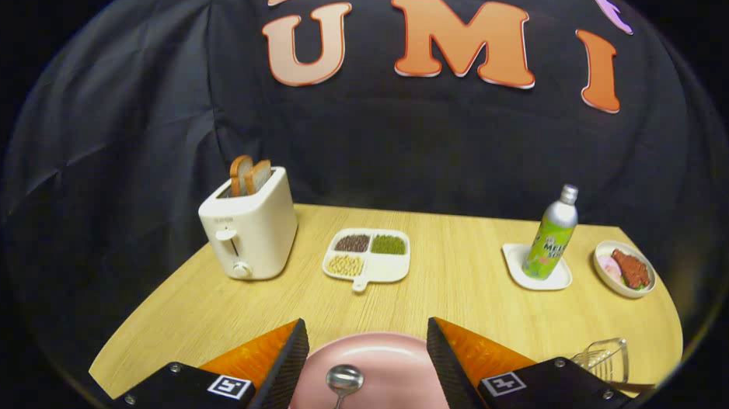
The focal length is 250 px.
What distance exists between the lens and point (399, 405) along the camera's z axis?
199mm

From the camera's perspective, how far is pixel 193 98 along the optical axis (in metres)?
0.655

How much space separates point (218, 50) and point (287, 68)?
1.065 ft

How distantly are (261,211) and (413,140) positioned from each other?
0.451 metres

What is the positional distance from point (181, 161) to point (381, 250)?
73.0 centimetres

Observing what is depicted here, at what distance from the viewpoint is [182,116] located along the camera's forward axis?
2.107 feet

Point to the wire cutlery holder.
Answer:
(605,358)

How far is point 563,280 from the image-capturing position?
347 mm

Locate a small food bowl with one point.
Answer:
(626, 270)

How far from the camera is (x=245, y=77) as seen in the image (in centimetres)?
69.4

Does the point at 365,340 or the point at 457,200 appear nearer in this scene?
the point at 365,340

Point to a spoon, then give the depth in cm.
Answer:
[337, 405], 19.7 cm

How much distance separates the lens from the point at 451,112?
0.578 m

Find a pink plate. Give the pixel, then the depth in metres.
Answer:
[400, 365], 0.256 metres

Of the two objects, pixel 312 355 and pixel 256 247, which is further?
pixel 256 247

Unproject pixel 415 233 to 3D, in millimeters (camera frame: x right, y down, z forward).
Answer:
(115, 74, 564)

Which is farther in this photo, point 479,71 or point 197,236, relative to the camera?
point 197,236

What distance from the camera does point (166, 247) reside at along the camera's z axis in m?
0.691

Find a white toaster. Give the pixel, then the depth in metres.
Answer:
[250,230], 0.370 metres

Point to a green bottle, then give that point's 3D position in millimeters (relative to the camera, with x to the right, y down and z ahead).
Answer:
(551, 237), at (300, 56, 325)

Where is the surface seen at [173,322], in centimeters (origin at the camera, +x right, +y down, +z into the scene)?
(-34.9, 23.6, 31.3)

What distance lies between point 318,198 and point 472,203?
501 mm

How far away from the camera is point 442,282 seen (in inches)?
16.06
